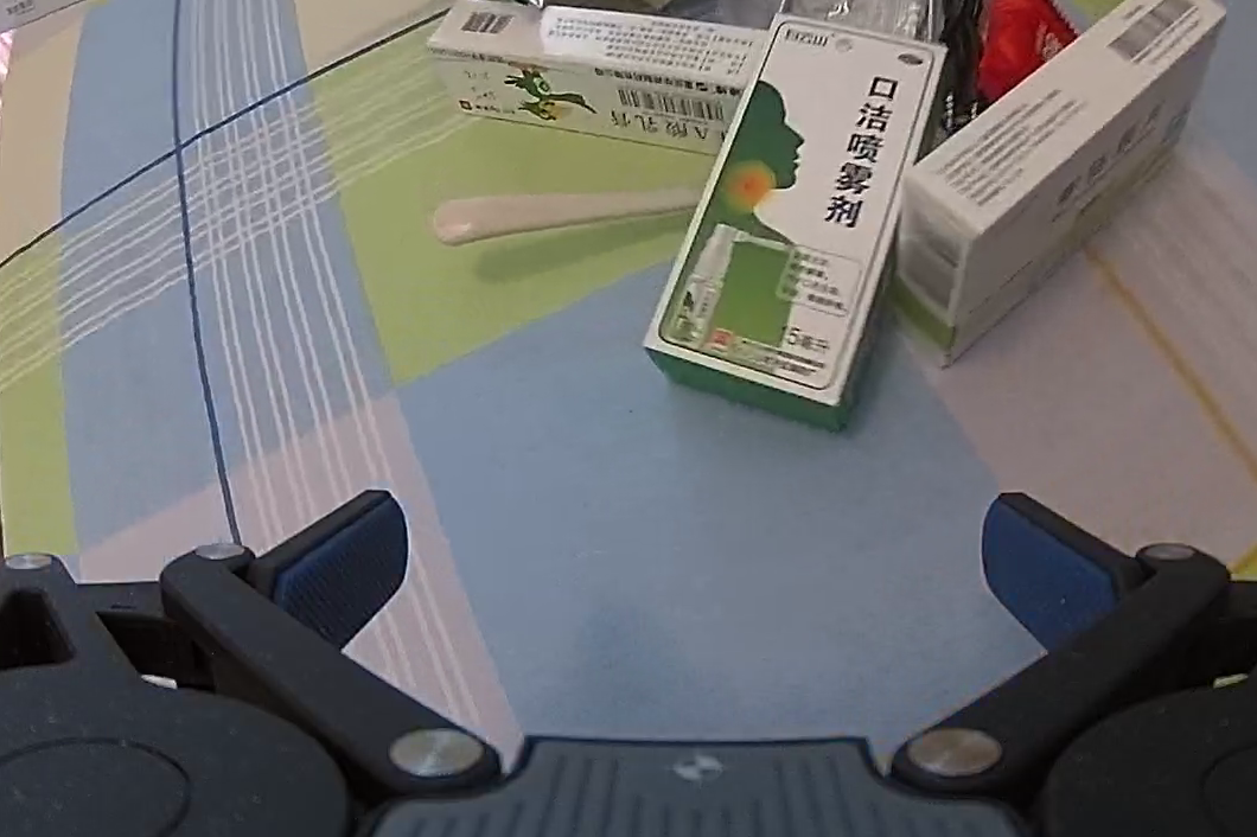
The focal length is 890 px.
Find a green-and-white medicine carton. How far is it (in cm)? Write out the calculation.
Position in the image: (572, 68)
Edge pixels: (582, 132), (602, 11)
Size in pixels = √((602 − 582)² + (132 − 11)²) = 123 px
Actual size ≈ 4.4 cm
Depth = focal length × actual size / size in pixels = 890 × 4.4 / 123 = 31.8 cm
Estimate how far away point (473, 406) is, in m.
0.270
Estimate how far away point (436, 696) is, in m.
0.225
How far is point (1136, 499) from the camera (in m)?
0.224
